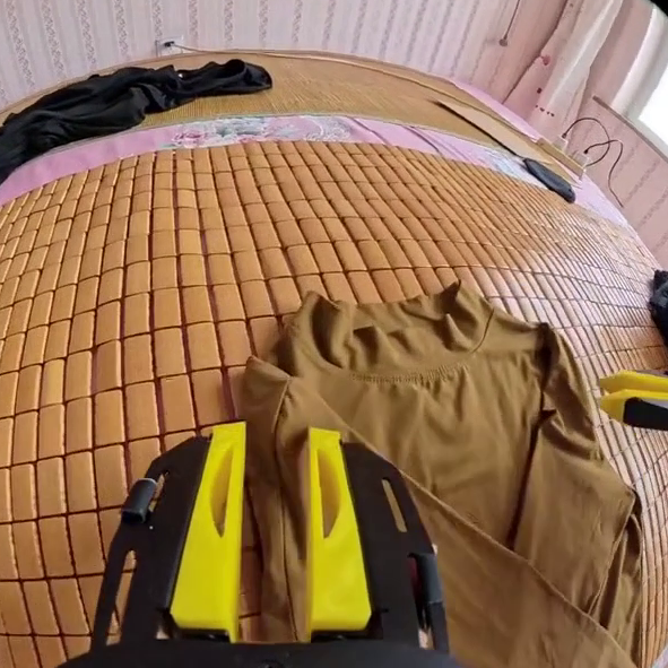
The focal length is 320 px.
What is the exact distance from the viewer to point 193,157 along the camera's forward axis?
0.39m

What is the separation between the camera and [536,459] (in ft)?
0.79

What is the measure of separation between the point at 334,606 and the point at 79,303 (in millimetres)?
294

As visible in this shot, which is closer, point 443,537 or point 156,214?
point 443,537

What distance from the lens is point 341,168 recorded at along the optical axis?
0.43m

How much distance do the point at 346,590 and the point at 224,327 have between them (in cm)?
21.2

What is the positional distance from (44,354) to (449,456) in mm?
335

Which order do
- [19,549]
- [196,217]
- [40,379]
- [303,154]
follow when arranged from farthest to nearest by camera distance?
1. [303,154]
2. [196,217]
3. [40,379]
4. [19,549]

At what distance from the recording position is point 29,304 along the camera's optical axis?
0.21 meters

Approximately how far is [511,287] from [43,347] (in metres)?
0.48

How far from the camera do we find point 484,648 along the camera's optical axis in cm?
13.8

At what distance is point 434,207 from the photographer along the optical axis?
0.42m

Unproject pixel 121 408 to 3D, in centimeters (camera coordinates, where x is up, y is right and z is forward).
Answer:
(-4.4, -14.4, 18.0)

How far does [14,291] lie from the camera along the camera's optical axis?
21.9cm

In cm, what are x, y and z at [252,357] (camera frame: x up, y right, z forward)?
(-1.5, -5.6, 21.4)

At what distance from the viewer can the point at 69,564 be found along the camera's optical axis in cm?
11.2

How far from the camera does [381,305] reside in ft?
0.95

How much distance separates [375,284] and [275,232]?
111 millimetres

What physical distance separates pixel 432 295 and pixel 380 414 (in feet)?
0.47

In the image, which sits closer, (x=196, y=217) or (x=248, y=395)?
(x=248, y=395)

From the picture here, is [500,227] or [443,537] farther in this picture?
[500,227]

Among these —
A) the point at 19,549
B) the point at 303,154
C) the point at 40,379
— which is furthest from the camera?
the point at 303,154

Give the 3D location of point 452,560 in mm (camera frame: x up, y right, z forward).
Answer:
(-147, 90, 176)
